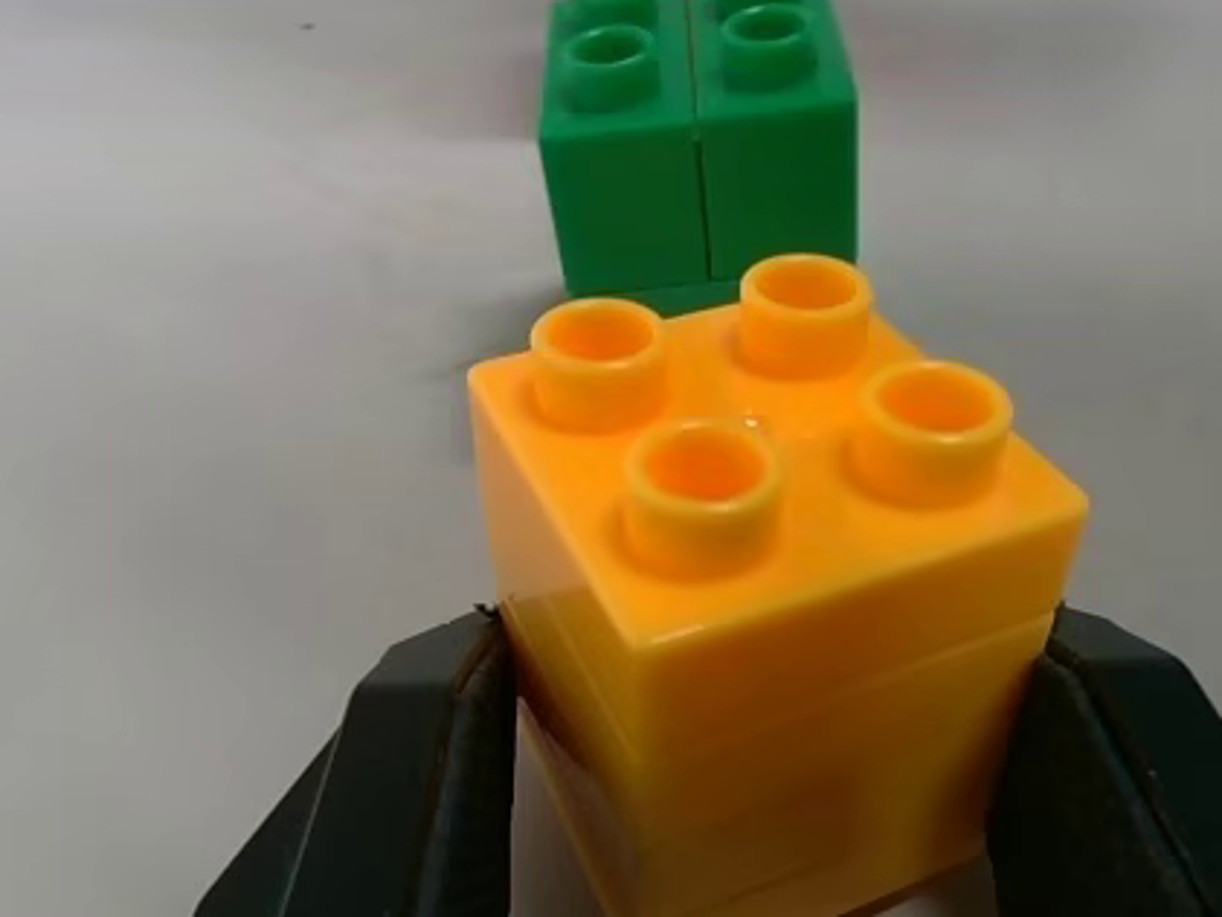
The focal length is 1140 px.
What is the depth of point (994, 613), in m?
0.076
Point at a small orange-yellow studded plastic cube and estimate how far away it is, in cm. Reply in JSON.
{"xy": [782, 535], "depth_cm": 7.4}
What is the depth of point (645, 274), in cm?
13.3
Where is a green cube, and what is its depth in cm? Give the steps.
Pixel: (773, 85)
Opposite edges: (697, 115), (856, 102)
Size in pixels = √((856 - 697)² + (115 - 102)²) = 160 px
Real size ≈ 1.7 cm
Distance from the camera = focal length · real size / size in pixels = 1140 · 1.7 / 160 = 12.1 cm
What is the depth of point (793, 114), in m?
0.118
